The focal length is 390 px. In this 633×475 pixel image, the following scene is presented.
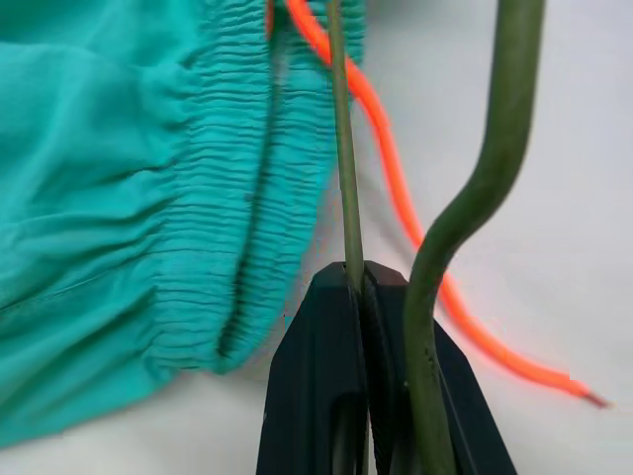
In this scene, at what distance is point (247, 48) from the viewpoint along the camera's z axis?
0.369 ft

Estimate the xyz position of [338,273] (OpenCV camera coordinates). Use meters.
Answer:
(0.005, 0.008, 0.082)

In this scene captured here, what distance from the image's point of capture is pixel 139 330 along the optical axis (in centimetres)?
9.6

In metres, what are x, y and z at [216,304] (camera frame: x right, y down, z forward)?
(-0.024, 0.016, 0.095)

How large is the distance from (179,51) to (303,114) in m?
0.041

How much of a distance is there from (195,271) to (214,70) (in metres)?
0.059

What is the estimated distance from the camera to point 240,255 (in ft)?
0.330

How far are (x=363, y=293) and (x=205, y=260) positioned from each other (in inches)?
1.65

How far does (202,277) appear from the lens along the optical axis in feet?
0.319

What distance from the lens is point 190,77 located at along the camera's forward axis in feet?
0.364

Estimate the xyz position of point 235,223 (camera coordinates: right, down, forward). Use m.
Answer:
(-0.020, -0.004, 0.102)

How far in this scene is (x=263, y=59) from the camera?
11.2 cm

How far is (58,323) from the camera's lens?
0.092m

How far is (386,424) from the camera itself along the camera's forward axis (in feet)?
0.206

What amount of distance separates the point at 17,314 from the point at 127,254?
2.8cm

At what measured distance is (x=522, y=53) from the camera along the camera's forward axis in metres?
0.042
